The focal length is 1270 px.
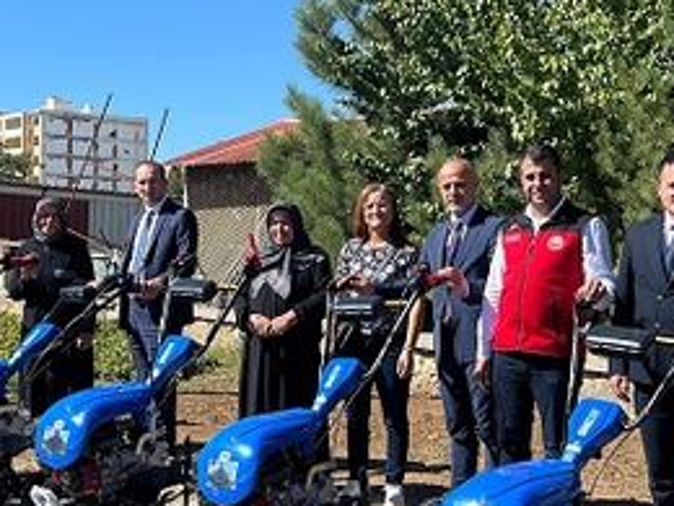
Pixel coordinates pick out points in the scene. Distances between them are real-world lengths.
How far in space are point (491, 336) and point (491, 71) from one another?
20.1ft

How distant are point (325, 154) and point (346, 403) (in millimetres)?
7385

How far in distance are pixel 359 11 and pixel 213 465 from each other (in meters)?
8.61

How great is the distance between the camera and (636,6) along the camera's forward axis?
11.3 metres

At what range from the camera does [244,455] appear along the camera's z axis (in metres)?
4.75

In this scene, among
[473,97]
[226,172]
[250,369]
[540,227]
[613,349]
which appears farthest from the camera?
[226,172]

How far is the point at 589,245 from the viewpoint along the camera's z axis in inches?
209

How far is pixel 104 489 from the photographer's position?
17.9 feet

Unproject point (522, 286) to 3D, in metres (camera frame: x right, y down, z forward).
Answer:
(0.78, 0.14, 5.38)

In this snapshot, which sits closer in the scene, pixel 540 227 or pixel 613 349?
pixel 613 349

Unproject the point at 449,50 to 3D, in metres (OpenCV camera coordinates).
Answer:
(1.07, -1.93, 12.26)

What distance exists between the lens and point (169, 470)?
5582 millimetres

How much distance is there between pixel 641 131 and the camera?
31.5 feet

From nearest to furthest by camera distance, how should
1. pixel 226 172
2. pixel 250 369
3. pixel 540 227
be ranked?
pixel 540 227, pixel 250 369, pixel 226 172

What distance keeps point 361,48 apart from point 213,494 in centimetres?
843

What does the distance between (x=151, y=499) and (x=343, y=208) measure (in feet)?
22.3

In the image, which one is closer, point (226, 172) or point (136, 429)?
point (136, 429)

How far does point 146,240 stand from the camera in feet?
24.0

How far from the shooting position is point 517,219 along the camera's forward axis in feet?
18.6

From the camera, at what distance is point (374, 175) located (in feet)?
40.1

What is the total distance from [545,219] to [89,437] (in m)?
2.14

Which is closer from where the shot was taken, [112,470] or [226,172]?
[112,470]

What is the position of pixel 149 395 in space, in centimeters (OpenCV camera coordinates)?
(-84, 64, 568)
